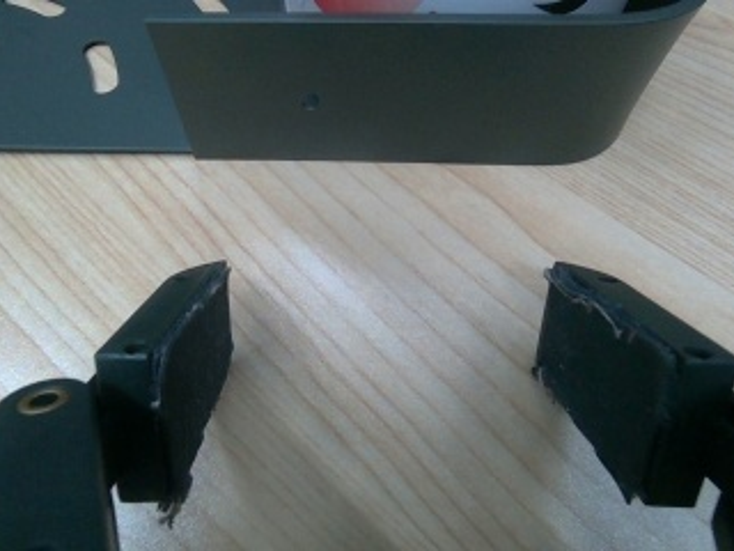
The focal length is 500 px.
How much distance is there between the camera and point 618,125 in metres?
0.130

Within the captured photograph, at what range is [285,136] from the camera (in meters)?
0.124

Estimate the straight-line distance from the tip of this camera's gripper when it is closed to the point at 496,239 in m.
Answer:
0.034

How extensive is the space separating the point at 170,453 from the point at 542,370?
0.242 ft

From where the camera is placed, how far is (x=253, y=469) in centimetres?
9.4

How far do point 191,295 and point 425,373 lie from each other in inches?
2.06

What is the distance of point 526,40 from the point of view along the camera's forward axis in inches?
4.02

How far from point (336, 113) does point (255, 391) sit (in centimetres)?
6.6

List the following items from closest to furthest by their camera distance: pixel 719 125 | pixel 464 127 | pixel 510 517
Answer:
pixel 510 517, pixel 464 127, pixel 719 125

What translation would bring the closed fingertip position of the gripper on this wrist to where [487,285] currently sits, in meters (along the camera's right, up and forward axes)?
(0.026, 0.004, 0.003)

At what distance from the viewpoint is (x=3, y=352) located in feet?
0.339

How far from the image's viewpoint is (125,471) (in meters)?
0.062

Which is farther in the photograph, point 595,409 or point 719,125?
point 719,125

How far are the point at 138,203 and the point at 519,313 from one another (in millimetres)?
97

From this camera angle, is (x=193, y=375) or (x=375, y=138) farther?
(x=375, y=138)

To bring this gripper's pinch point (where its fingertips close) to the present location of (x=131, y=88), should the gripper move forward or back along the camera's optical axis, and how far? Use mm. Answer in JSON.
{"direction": "forward", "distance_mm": 30}

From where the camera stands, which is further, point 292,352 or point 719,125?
point 719,125

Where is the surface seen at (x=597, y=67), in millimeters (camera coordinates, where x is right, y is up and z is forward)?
(49, 44, 109)

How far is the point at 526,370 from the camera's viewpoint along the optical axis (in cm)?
10.7

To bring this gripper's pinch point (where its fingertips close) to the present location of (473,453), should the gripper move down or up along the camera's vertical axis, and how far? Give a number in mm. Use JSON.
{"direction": "down", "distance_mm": 28}

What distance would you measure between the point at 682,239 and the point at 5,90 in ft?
0.623

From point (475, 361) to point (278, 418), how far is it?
4.3 centimetres

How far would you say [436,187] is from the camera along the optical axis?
13.0 centimetres

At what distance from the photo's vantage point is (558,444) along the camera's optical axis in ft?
0.327

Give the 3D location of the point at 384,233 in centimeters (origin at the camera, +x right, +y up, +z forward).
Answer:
(0.4, 1.0, 12.2)

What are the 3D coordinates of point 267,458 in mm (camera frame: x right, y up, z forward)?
(-19, -35, 96)

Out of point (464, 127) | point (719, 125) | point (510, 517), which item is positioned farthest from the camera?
point (719, 125)
